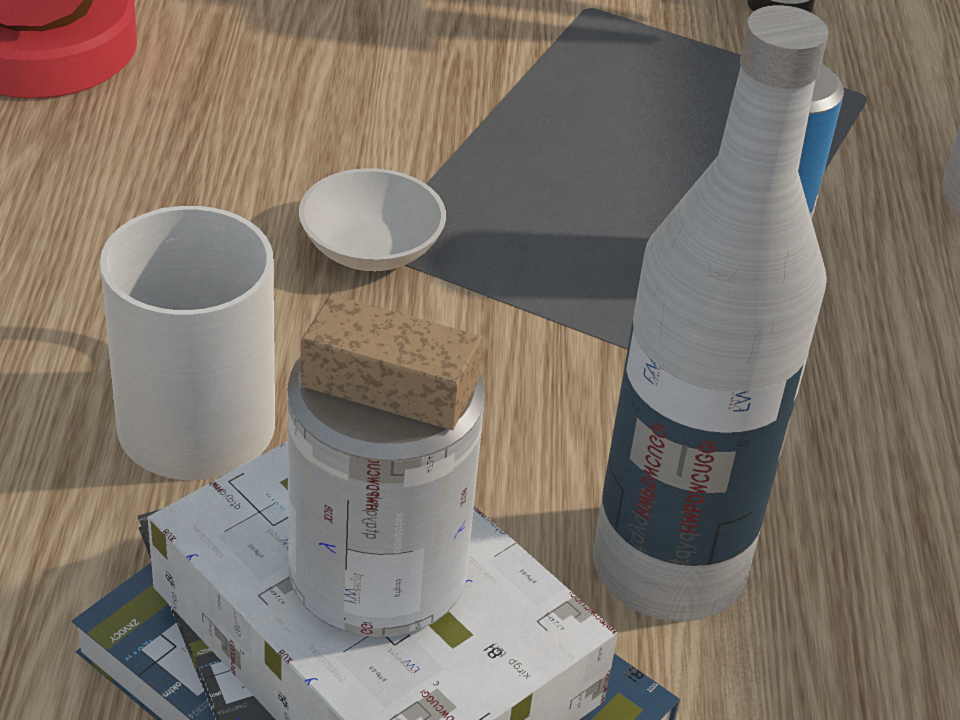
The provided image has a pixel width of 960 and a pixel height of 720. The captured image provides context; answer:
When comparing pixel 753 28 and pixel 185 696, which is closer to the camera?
pixel 753 28

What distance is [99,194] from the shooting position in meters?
1.03

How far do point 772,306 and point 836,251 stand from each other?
1.176ft

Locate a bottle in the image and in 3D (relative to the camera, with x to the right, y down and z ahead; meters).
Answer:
(718, 346), at (0.096, -0.005, 0.704)

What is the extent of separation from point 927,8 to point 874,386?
0.42 m

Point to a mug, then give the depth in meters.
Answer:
[191, 359], 0.810 meters

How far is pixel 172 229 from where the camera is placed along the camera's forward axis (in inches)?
33.60

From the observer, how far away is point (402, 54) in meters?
1.16

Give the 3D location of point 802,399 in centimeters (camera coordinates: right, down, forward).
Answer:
(17.4, 2.1, 94.0)

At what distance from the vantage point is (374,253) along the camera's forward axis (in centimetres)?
99.8

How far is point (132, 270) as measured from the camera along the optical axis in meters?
0.85

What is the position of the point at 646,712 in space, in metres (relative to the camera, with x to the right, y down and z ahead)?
(0.072, 0.152, 0.753)

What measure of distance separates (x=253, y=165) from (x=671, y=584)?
16.00 inches

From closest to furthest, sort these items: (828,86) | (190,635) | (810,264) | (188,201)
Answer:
1. (810,264)
2. (190,635)
3. (828,86)
4. (188,201)

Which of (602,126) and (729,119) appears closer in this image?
(729,119)

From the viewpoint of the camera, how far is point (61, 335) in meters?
0.94

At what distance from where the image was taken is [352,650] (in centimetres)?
69.5

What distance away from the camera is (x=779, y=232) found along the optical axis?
685 millimetres

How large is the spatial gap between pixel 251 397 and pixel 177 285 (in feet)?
0.25
